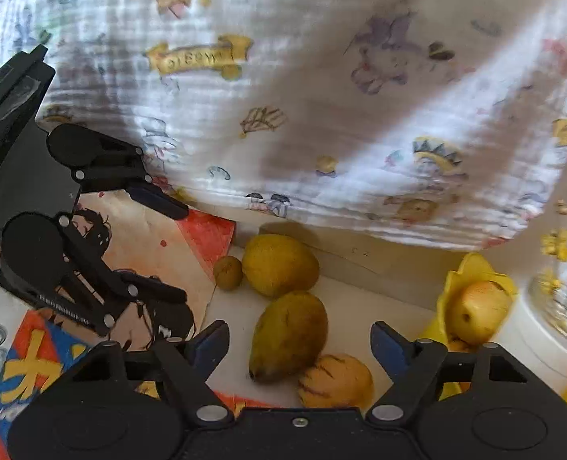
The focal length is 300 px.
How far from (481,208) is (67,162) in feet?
1.002

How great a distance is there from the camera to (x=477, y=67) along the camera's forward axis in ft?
0.476

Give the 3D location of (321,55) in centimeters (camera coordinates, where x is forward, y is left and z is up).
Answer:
(15.6, -2.1, 10.5)

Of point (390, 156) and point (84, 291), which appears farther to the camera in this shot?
point (390, 156)

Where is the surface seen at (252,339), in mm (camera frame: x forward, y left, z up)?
(205, 23, -78)

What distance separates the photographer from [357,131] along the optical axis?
0.635 ft

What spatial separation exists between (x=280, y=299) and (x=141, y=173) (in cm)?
14.5

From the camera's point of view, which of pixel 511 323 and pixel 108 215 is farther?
pixel 108 215

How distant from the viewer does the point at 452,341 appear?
0.211 metres

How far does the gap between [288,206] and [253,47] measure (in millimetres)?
122

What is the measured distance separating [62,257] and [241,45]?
15.5 centimetres

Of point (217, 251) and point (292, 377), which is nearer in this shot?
point (292, 377)

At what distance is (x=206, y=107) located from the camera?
0.573 feet

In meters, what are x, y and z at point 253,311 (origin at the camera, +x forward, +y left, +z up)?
(0.244, 0.025, -0.068)

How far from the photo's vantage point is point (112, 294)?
156 millimetres

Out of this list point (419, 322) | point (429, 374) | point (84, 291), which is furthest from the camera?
point (419, 322)

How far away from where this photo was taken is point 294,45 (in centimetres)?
14.6

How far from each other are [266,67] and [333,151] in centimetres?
7.8

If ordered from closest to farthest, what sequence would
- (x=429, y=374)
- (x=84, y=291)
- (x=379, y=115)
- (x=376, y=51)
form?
(x=429, y=374) → (x=84, y=291) → (x=376, y=51) → (x=379, y=115)

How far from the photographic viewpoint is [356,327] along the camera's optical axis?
0.263m

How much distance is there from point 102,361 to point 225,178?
175mm

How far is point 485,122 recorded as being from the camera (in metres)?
0.157

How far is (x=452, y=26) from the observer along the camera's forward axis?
0.138 meters
